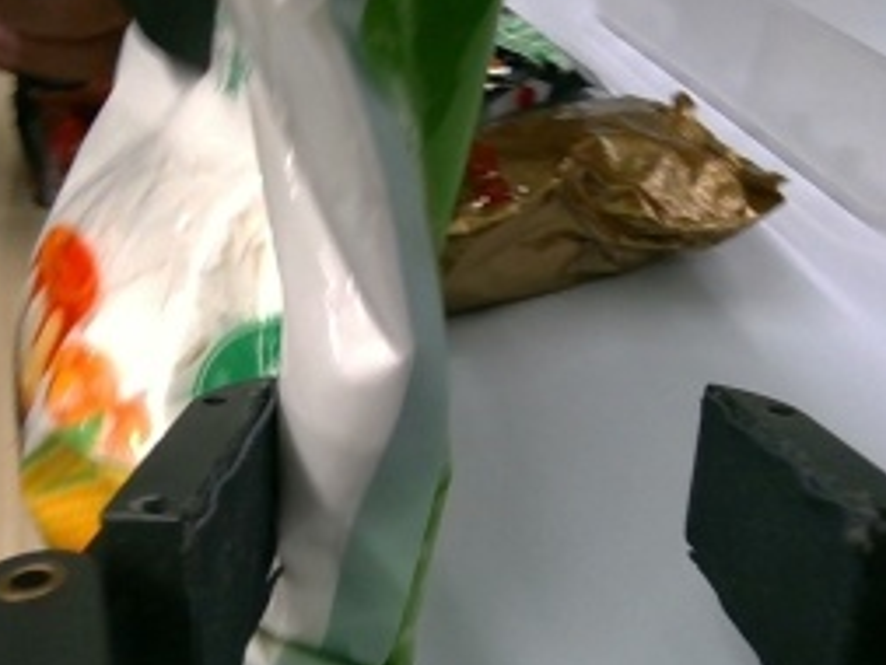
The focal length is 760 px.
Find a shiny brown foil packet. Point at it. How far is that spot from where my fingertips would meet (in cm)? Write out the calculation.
Where the fingertips would meet: at (472, 422), depth ≈ 11.2 cm
Shiny brown foil packet: at (607, 183), depth ≈ 22.3 cm
Ahead = object depth - fingertip depth = 22.3 - 11.2 = 11.1 cm
Right of the fingertips ≈ 4.8 cm
Down from the fingertips ≈ -6.3 cm
Total distance = √(ahead² + right² + down²) = √(11.1² + 4.8² + (-6.3)²) = 13.6 cm
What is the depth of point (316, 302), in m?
0.086
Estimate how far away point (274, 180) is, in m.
0.078
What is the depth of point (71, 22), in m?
0.195
